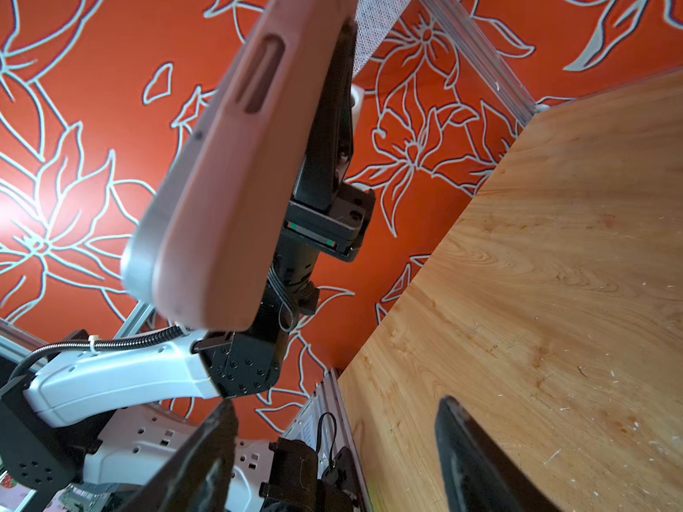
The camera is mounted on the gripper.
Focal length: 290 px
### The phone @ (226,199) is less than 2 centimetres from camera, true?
no

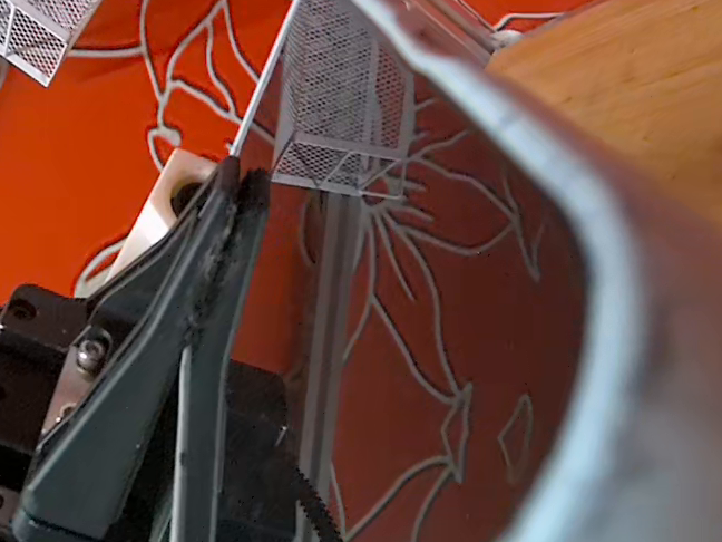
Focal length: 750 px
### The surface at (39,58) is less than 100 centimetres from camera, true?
yes

